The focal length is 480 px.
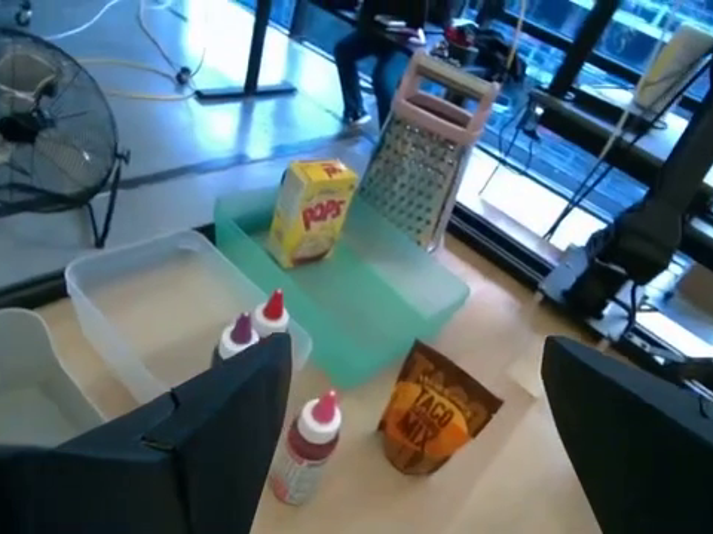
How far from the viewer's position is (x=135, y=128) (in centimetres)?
235.0

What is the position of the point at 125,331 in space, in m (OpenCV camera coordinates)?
(-0.210, 0.059, 0.442)

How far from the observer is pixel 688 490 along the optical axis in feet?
0.204

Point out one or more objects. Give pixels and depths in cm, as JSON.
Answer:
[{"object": "taco-mix pouch", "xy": [434, 423], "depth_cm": 38.3}, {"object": "red-capped bottle", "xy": [311, 447], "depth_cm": 32.2}]

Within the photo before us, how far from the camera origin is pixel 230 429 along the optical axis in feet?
0.244

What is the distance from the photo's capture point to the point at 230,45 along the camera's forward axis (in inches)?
142.14

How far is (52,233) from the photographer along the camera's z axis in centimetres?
165.9

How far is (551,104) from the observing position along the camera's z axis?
1.077 meters

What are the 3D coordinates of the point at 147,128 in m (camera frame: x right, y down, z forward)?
(-1.021, -0.681, 2.385)

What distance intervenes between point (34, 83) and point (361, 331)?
149.9 centimetres

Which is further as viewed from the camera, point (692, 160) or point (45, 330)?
point (692, 160)

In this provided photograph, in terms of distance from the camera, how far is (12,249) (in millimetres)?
1549

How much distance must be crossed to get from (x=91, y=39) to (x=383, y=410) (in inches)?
131.65

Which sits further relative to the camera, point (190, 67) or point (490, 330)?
point (190, 67)

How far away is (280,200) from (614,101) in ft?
2.959

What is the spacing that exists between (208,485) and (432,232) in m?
0.599

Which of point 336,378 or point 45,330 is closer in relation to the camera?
point 45,330

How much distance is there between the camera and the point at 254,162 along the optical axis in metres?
2.457
